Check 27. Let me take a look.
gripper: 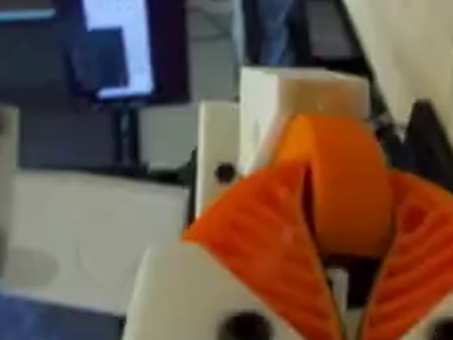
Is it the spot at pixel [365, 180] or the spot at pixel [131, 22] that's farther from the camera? the spot at pixel [131, 22]
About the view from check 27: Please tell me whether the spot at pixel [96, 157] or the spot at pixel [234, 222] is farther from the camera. the spot at pixel [96, 157]
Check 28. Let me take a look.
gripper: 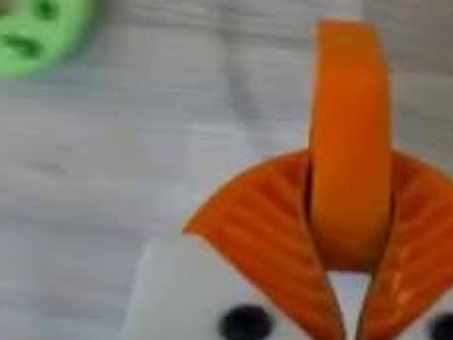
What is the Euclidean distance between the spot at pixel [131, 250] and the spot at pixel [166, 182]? 4 cm
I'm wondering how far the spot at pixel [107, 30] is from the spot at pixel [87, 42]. 1 cm
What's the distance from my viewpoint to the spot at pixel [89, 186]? 36 cm
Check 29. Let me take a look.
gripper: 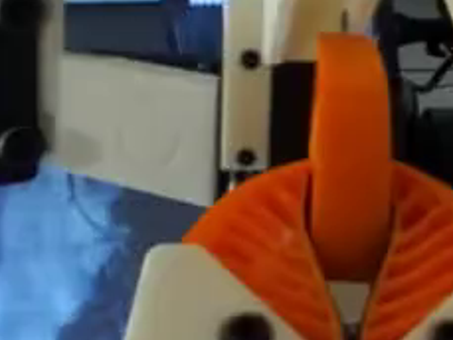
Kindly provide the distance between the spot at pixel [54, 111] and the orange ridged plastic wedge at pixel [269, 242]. 21 cm
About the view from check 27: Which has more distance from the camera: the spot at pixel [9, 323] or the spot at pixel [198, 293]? the spot at pixel [9, 323]
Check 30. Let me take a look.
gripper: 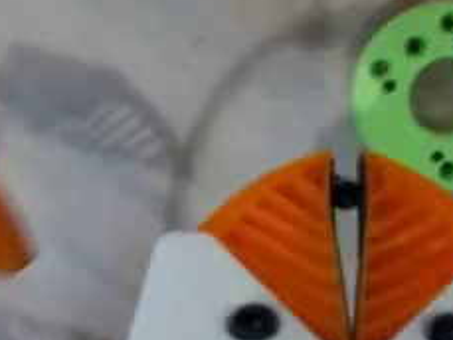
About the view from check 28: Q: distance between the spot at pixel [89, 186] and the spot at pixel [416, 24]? 17 cm
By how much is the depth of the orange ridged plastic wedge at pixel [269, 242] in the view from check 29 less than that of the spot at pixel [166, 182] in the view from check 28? 19 cm
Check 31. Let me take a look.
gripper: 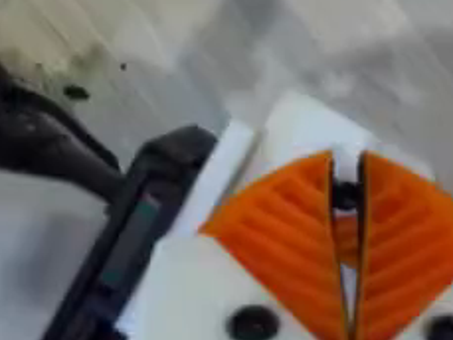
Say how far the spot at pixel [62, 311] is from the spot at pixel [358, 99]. 21 cm
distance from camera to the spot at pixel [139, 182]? 21 cm
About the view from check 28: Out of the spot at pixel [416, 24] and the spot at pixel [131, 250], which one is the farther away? the spot at pixel [131, 250]
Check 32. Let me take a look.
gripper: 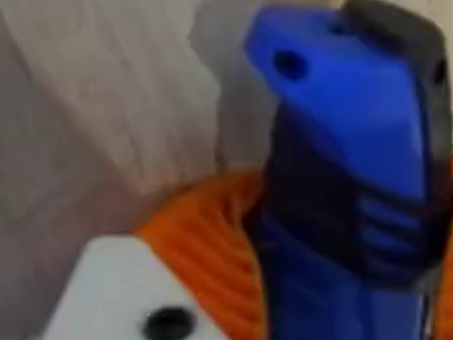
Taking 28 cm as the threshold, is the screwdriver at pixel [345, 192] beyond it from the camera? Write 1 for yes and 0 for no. 0
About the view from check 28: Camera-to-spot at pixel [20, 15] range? 31 cm
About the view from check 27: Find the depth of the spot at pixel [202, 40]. 222 cm
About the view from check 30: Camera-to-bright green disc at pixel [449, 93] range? 33 cm
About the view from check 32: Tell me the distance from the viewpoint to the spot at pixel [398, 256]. 17 cm
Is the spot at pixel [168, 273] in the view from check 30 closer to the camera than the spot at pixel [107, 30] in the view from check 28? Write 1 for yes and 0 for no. 1
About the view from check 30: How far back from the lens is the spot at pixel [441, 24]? 32 cm
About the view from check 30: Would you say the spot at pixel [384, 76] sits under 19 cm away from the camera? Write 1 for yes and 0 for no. 0
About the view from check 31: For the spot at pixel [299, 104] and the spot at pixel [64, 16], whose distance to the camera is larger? the spot at pixel [64, 16]
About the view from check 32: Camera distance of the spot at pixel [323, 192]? 17 cm
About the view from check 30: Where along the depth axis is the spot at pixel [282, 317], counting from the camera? 15 cm
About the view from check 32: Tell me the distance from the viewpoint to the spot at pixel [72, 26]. 15 cm
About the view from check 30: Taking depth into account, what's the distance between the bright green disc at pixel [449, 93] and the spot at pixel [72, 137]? 19 cm
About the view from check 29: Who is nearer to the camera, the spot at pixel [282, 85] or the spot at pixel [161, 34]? the spot at pixel [282, 85]
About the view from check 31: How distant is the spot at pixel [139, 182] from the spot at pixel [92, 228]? 2 cm
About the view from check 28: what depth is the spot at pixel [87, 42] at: 33 cm
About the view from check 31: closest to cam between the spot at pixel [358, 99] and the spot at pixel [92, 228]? the spot at pixel [92, 228]
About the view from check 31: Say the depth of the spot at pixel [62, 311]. 22 cm
